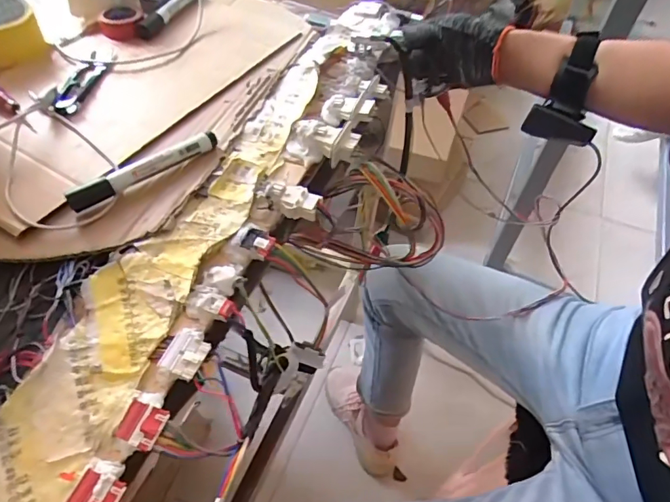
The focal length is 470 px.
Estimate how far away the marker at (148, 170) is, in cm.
39.6
